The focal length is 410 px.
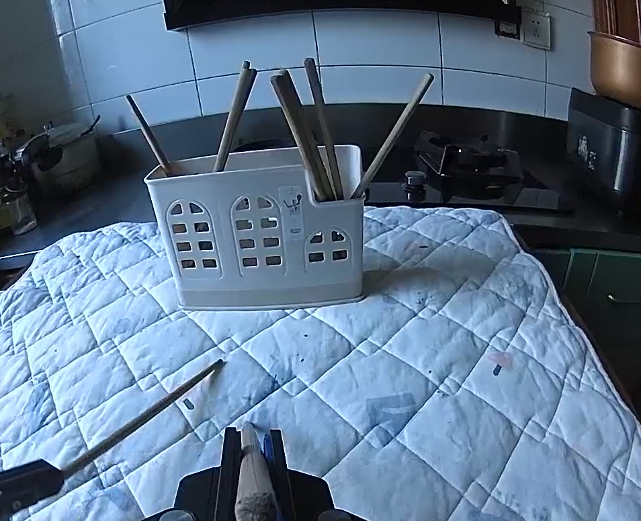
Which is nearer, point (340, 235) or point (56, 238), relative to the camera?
point (340, 235)

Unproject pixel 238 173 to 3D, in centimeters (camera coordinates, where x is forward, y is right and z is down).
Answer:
(34.0, -6.6, -7.4)

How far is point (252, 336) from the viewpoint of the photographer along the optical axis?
37.1 centimetres

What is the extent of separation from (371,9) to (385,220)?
70.9 cm

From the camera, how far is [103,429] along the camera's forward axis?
26.7cm

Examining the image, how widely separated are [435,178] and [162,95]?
754 mm

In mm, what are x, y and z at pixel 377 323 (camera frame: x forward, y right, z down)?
(379, 53, 56)

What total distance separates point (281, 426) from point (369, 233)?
0.323m

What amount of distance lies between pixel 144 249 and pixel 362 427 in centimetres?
41.3

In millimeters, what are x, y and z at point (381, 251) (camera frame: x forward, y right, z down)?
(504, 74, -12)

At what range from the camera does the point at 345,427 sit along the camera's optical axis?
27.5 centimetres

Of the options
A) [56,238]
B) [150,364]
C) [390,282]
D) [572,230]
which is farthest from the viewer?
[56,238]

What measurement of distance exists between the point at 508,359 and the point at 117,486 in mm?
327

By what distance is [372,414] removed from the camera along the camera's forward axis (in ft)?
0.933

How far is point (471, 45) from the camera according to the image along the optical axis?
0.977 m

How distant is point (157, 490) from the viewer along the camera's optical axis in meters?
0.223

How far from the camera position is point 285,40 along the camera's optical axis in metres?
0.986

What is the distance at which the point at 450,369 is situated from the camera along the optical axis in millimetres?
323

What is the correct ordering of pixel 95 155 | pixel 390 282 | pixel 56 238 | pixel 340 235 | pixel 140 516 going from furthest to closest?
pixel 95 155 → pixel 56 238 → pixel 390 282 → pixel 340 235 → pixel 140 516

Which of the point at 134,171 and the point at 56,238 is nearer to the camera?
the point at 56,238

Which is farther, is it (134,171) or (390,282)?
(134,171)

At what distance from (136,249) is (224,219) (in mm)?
257

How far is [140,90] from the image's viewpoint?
1029mm
